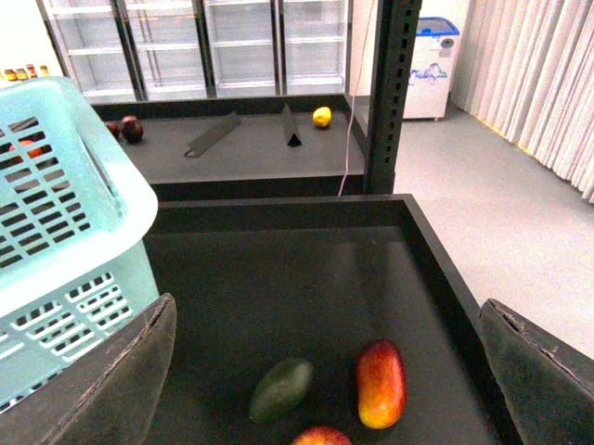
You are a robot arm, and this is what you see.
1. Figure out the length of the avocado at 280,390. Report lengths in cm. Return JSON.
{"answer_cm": 9.9}
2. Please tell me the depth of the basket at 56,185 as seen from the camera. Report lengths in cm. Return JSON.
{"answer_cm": 43.2}
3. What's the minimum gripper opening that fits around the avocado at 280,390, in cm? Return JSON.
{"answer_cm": 5.5}
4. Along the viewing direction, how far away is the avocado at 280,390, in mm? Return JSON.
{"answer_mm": 460}
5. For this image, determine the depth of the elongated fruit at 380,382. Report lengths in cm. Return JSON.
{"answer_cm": 46.3}
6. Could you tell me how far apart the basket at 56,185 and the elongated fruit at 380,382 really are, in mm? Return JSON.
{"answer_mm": 461}
